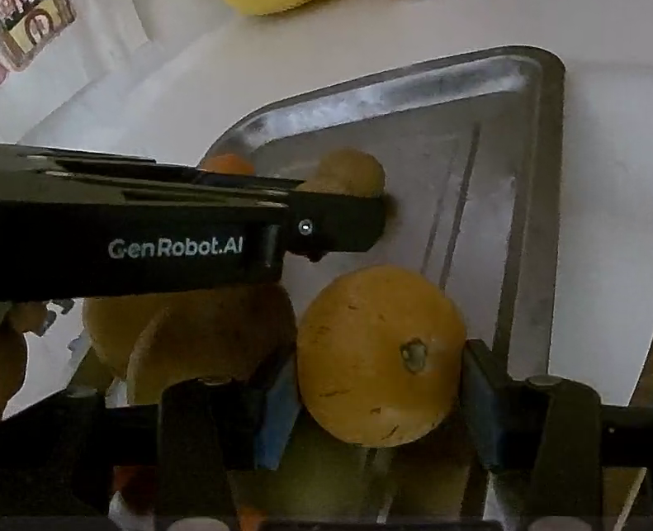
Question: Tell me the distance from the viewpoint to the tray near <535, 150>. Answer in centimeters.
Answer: 21.9 cm

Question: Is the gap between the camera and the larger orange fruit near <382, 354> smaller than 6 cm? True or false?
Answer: false

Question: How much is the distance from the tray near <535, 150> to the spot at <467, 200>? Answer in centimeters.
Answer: 3.4 cm

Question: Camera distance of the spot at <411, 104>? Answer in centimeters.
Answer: 31.1 cm

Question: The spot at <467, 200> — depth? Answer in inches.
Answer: 9.4 in

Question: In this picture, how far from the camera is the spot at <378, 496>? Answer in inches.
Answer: 6.5 in

